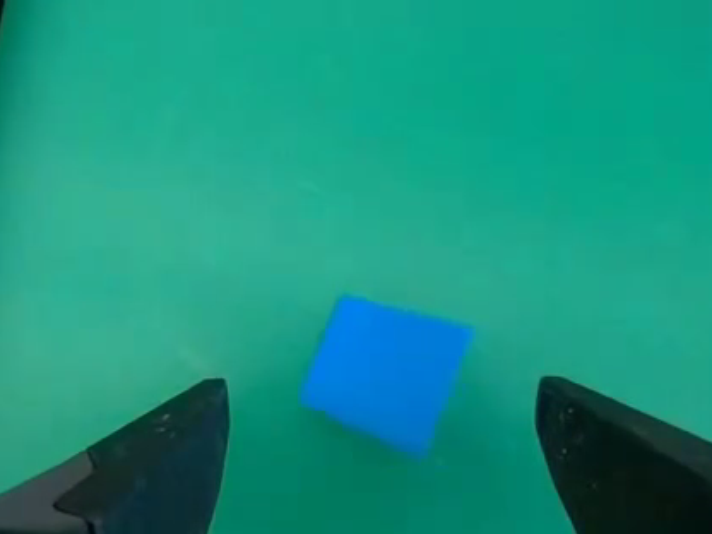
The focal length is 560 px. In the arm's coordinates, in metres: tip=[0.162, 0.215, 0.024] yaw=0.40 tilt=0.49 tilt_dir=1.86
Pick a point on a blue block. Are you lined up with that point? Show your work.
Blue block: pixel (384, 372)
Spot straight below the gripper: (369, 407)
Gap right in the picture ~ 0.004 m
Gap up in the picture ~ 0.008 m
Picture right, in the arm's axes = (cos(yaw), sin(yaw)) = (cos(0.40), sin(0.40)) = (0.921, 0.389)
Picture up, in the arm's axes = (-sin(yaw), cos(yaw)) = (-0.389, 0.921)
Move = gap right * picture right + gap up * picture up = 0.004 * (0.921, 0.389) + 0.008 * (-0.389, 0.921) = (0.001, 0.009) m
Goal = tip + move = (0.162, 0.215) + (0.001, 0.009) = (0.163, 0.224) m
Distance to move = sqrt(0.001**2 + 0.009**2) = 0.009 m
Lined up (within 0.02 m)? 0.009 < 0.02, so yes
